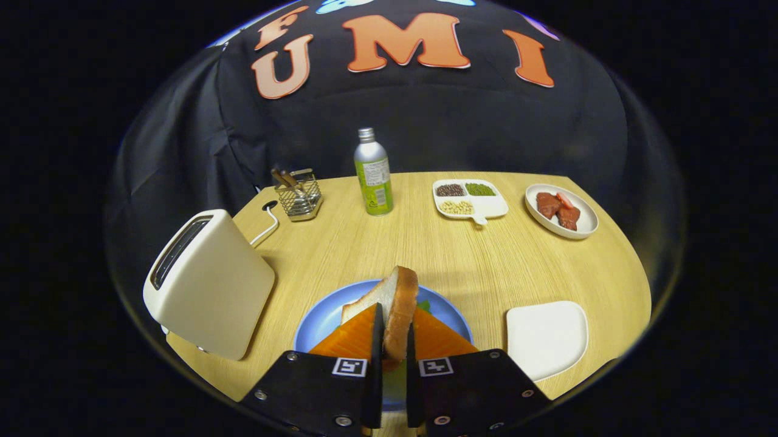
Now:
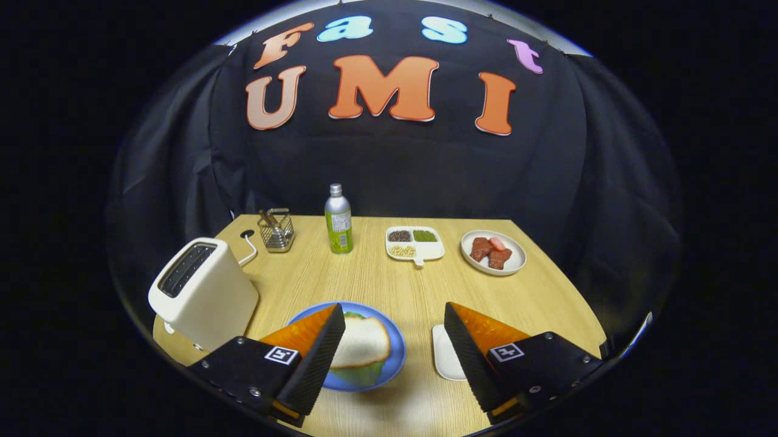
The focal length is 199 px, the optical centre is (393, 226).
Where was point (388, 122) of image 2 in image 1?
[417, 72]
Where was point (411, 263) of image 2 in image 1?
[469, 222]
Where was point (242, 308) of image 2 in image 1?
[252, 295]
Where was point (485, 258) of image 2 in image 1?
[554, 217]
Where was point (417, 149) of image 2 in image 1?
[456, 95]
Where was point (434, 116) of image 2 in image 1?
[470, 63]
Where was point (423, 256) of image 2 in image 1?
[483, 213]
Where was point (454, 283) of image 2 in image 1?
[525, 247]
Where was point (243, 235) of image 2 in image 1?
[265, 208]
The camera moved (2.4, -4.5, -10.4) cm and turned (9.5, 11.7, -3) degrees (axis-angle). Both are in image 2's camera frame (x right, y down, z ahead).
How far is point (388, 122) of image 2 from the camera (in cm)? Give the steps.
Match in image 1: (417, 72)
Lens distortion: too large to triangulate
Estimated depth ≈ 58.5 cm
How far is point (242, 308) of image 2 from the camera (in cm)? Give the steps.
Match in image 1: (252, 295)
Lens distortion: too large to triangulate
Estimated depth ≈ 24.9 cm
